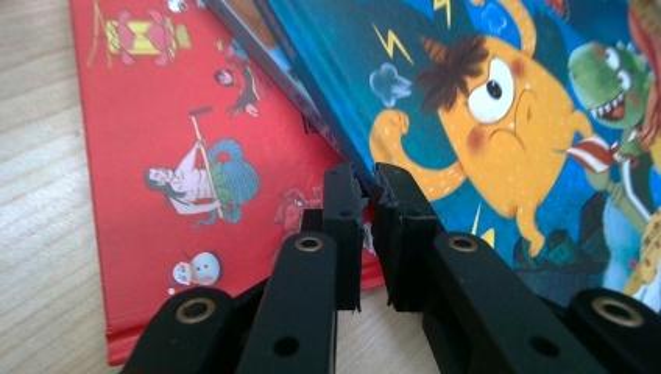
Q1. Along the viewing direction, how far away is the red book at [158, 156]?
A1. 4.2 inches

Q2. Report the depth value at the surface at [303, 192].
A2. 4.7 inches

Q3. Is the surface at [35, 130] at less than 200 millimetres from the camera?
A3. yes

